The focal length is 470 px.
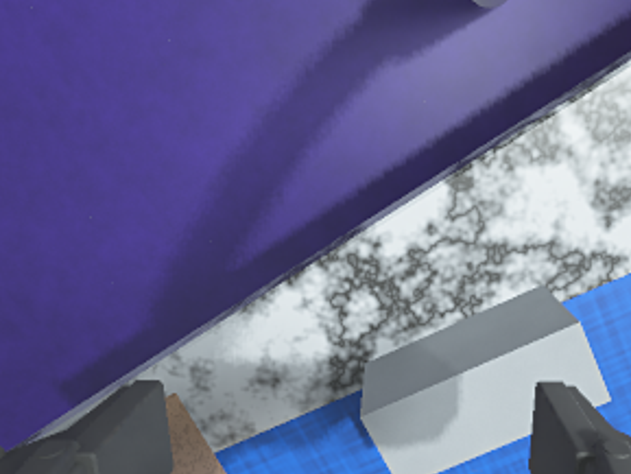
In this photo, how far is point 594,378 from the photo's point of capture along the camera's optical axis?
0.174 metres

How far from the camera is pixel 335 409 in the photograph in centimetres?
24.7

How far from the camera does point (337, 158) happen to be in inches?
35.67

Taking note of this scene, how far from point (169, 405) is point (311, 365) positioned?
0.233 feet

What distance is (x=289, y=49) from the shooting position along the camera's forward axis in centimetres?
87.8

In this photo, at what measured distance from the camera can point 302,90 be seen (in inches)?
35.02

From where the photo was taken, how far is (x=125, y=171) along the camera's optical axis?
0.976 metres

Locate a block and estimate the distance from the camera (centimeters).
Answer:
(474, 383), 18.2 centimeters

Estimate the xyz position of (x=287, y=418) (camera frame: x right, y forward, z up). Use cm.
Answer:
(-1.2, 25.3, -9.6)

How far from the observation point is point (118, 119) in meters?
0.955

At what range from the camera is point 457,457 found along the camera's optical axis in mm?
191

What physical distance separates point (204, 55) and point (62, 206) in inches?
15.75

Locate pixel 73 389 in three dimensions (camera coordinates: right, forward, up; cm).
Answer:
(-49.4, 110.3, -32.6)
